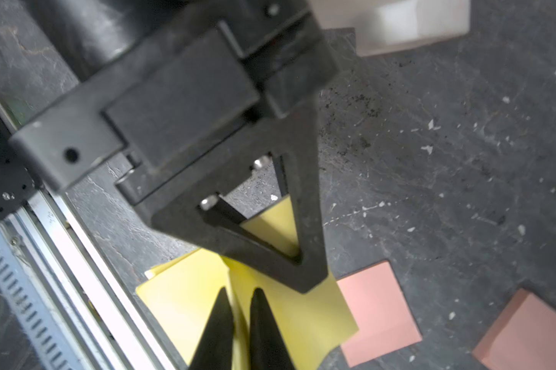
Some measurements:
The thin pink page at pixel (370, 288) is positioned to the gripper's right.
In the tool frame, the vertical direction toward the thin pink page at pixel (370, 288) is down.
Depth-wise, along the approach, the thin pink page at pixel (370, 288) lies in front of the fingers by 0.12 m.
